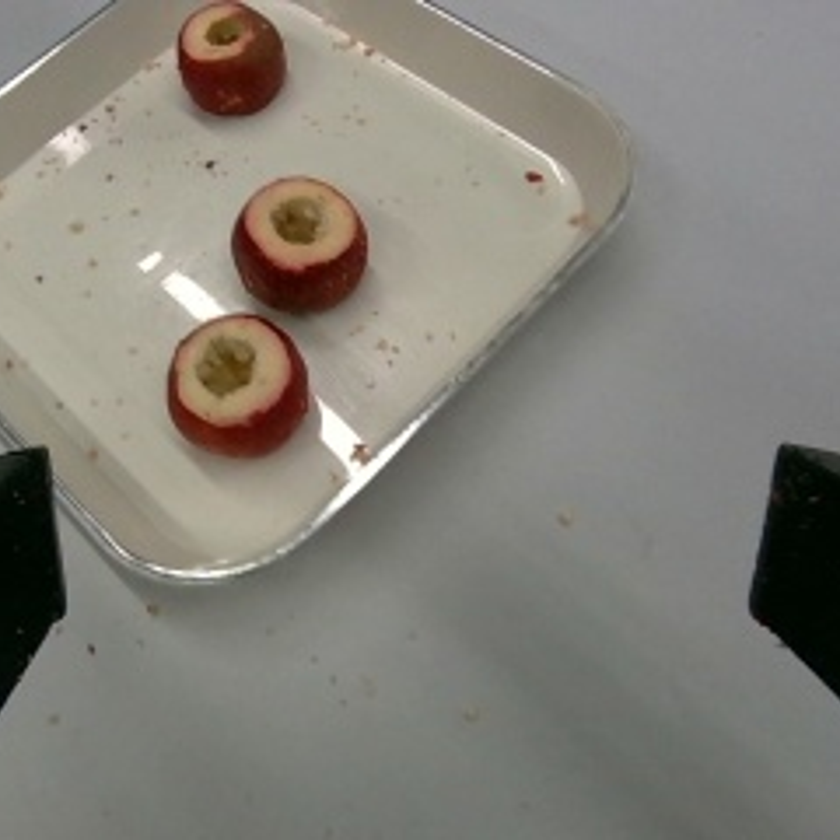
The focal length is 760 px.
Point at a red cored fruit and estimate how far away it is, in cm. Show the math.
Location: (236, 379)
Endpoints: (239, 316), (239, 456)
Size in pixels = 456 − 316 = 140 px
Real size ≈ 3.0 cm
Depth = focal length × real size / size in pixels = 760 × 3.0 / 140 = 16.3 cm
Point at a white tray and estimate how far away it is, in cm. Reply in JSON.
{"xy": [50, 225], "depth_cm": 20.5}
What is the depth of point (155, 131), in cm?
21.3
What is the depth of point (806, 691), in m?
0.143
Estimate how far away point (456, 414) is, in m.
0.173
